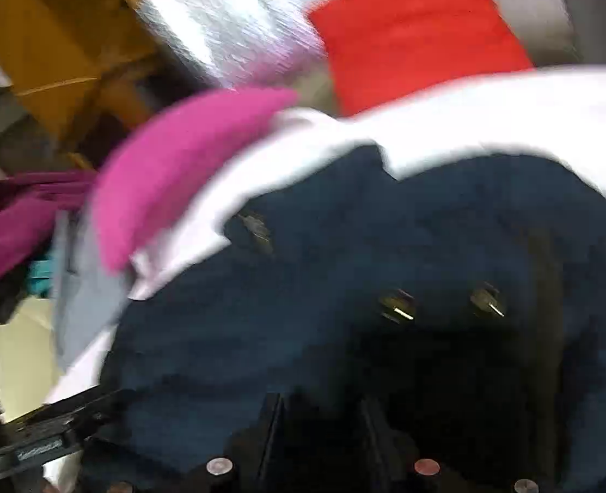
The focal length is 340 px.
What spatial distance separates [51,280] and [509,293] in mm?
857

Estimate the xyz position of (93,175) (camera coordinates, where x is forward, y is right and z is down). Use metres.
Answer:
(0.890, -0.648, -0.255)

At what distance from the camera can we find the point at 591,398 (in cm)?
7.4

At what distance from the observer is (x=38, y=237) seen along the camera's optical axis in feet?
2.067

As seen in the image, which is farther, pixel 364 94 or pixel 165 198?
pixel 364 94

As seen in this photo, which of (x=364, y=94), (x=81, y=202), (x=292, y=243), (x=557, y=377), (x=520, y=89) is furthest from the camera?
(x=81, y=202)

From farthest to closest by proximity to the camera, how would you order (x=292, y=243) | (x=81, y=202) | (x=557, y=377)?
(x=81, y=202)
(x=292, y=243)
(x=557, y=377)

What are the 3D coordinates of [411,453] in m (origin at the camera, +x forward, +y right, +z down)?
(0.069, 0.028, 0.051)

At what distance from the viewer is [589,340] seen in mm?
86

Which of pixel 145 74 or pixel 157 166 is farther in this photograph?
pixel 145 74

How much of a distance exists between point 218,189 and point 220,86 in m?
0.569

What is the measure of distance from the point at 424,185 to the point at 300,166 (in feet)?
0.936

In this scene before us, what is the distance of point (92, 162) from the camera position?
3.132ft

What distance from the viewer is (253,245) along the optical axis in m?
0.311

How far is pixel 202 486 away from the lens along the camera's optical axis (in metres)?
0.056

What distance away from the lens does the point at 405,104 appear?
505 millimetres

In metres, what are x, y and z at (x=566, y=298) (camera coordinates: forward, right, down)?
(0.101, 0.104, 0.015)

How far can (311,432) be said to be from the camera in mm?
123

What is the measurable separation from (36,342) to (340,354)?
0.798 meters

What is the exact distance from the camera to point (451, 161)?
234mm

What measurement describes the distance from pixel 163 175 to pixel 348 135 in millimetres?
293

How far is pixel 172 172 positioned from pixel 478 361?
0.485m

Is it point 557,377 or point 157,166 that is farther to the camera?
point 157,166
